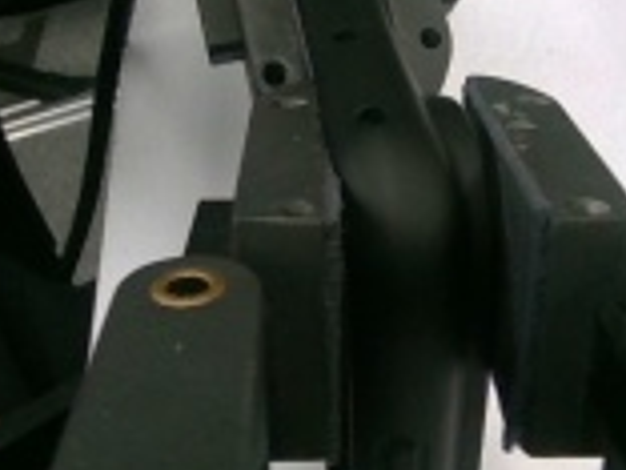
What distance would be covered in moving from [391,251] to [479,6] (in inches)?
11.34

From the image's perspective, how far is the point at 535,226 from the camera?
77 mm

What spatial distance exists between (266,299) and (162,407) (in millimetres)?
19

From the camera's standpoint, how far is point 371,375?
9.1cm

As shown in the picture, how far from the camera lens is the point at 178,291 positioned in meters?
0.076

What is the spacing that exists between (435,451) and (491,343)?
0.015 meters

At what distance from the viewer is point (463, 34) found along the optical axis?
34.4 centimetres

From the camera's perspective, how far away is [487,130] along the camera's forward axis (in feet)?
0.310

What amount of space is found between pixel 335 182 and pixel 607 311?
0.091 feet

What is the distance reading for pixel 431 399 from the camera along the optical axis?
92 mm

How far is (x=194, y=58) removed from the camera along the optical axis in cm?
38.9

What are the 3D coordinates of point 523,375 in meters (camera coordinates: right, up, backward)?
(0.020, -0.013, -0.082)

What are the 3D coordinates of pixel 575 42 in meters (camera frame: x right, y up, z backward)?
(0.099, 0.073, -0.322)

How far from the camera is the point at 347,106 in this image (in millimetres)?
92

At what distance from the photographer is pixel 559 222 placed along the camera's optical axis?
7.5 centimetres

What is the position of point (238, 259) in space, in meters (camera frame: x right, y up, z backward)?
(-0.007, -0.002, -0.078)
